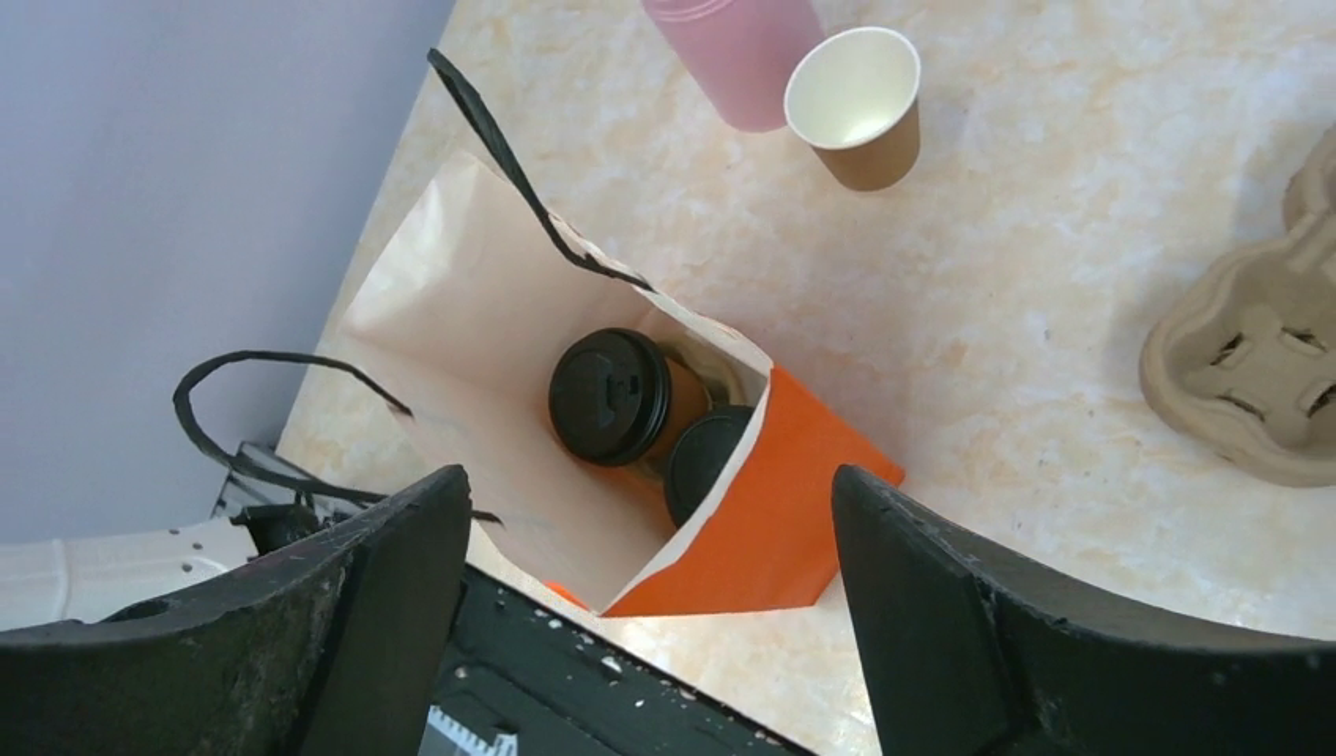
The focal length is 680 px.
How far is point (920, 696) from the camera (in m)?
0.098
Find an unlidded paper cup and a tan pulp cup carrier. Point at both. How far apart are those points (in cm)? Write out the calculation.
Unlidded paper cup: at (851, 95), depth ≈ 46.9 cm
Tan pulp cup carrier: at (1240, 345), depth ≈ 35.7 cm
Offset across the image ≈ 25.2 cm
Depth offset = 46.9 - 35.7 = 11.2 cm
Total distance = √(offset across the image² + depth offset²) = √(25.2² + 11.2²) = 27.6 cm
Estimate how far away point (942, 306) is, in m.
0.471
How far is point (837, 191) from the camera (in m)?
0.530
